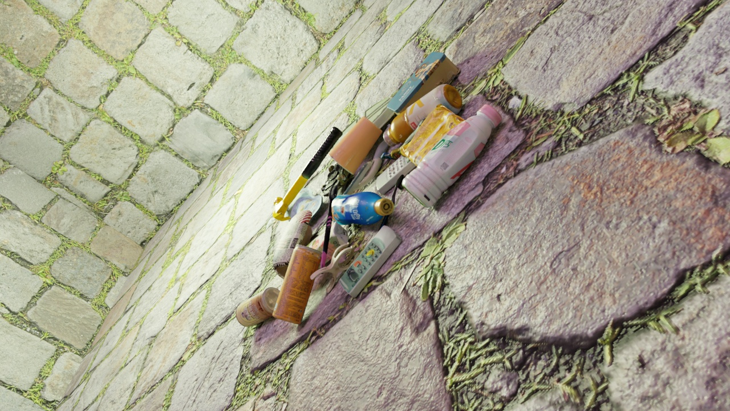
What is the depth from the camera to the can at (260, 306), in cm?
113.9
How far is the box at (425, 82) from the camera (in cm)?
120.0
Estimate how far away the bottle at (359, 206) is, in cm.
102.0
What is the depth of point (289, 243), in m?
1.140
